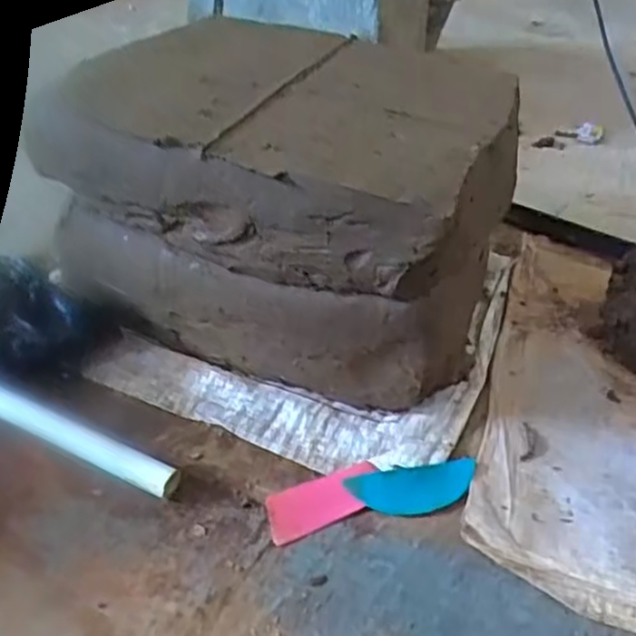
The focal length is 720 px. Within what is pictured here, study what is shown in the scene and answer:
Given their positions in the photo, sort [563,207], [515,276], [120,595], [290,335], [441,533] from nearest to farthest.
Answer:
1. [120,595]
2. [441,533]
3. [290,335]
4. [515,276]
5. [563,207]

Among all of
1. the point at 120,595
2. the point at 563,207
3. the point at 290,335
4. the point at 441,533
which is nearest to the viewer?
the point at 120,595

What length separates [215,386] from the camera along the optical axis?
0.71 metres

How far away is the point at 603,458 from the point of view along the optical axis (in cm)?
65.2

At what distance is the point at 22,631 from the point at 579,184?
1083 mm

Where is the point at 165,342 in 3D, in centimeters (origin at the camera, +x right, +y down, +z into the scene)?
(-15.8, 2.5, 75.1)

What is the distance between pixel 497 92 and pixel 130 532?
561 millimetres

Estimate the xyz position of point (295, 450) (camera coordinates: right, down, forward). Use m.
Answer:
(-0.020, 0.118, 0.652)

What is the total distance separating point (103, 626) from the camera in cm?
50.9

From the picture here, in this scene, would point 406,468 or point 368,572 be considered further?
point 406,468

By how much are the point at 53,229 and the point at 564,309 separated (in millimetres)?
563

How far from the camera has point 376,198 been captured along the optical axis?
0.56 m

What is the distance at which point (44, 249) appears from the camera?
73.7 cm

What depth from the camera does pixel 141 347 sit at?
73.3 cm

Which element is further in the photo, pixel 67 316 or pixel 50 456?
pixel 67 316

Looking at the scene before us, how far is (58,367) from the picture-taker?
2.263 feet

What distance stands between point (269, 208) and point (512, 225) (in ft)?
1.70

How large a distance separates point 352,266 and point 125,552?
28.4 cm

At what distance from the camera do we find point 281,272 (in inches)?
24.20

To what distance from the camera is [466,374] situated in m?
0.77

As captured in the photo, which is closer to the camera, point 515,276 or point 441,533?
point 441,533

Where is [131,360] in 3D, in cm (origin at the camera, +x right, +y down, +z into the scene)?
(-18.5, 4.2, 71.9)

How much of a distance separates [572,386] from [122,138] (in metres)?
0.50
